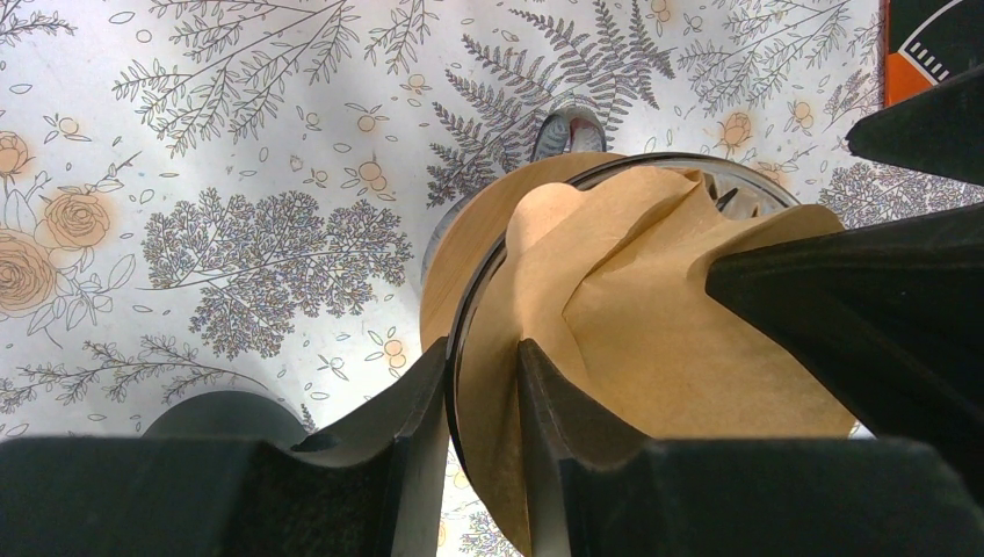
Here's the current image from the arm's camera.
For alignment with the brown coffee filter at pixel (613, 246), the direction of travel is right.
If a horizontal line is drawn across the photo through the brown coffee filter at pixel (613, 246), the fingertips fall below it.
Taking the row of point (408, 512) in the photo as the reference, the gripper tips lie above it.
